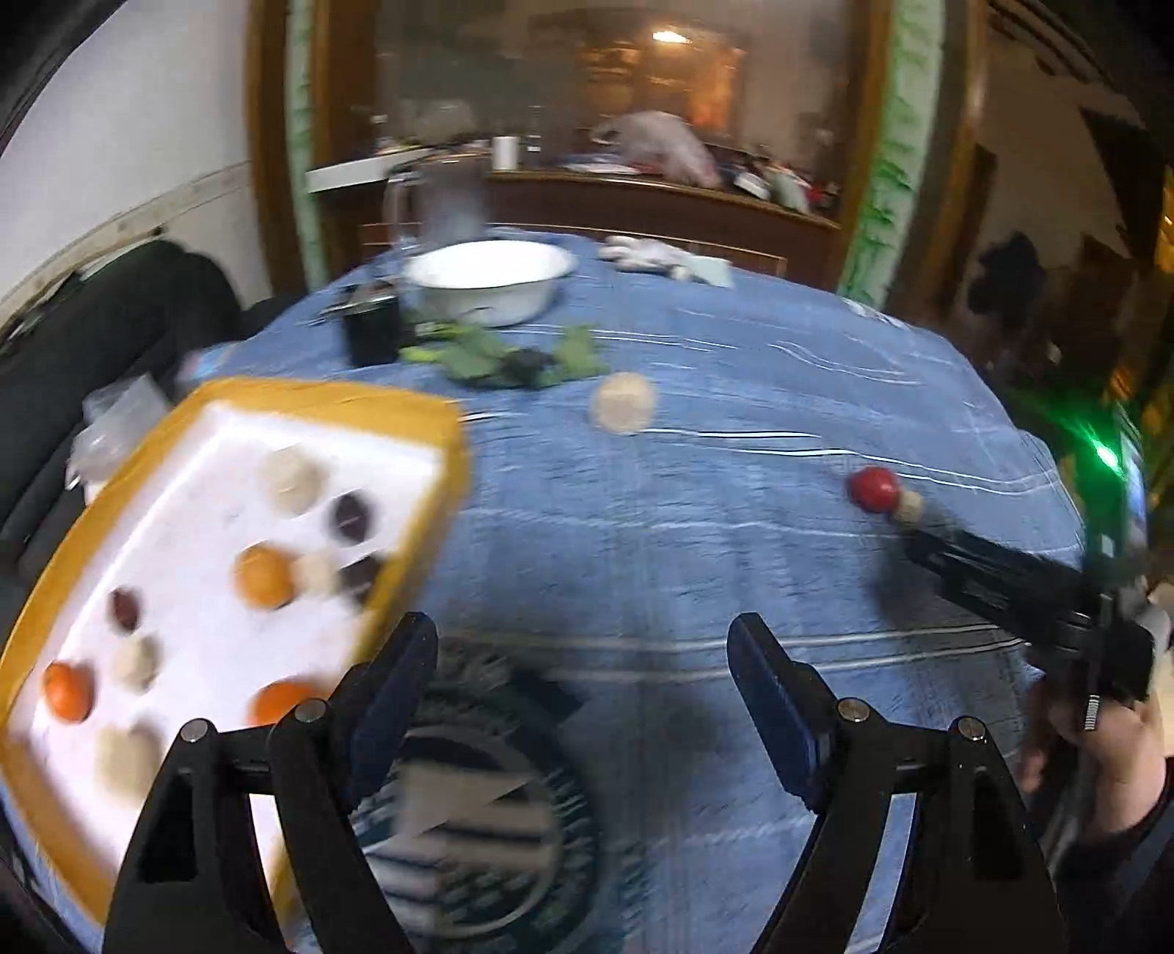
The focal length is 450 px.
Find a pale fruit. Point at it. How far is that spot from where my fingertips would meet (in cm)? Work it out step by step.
Where the fingertips would meet: at (582, 614), depth ≈ 13.1 cm
Pale fruit: at (624, 403), depth ≈ 25.6 cm
Ahead = object depth − fingertip depth = 25.6 − 13.1 = 12.5 cm
Right of the fingertips ≈ 2.4 cm
Down from the fingertips ≈ -8.8 cm
Total distance = √(ahead² + right² + down²) = √(12.5² + 2.4² + (-8.8)²) = 15.5 cm
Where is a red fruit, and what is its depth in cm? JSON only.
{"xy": [873, 488], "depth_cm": 23.4}
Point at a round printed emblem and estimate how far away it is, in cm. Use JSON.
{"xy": [477, 800], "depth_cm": 12.9}
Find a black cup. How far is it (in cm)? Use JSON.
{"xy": [373, 332], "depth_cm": 28.8}
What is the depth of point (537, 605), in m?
0.188
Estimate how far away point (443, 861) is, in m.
0.111
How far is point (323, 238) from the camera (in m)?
0.859
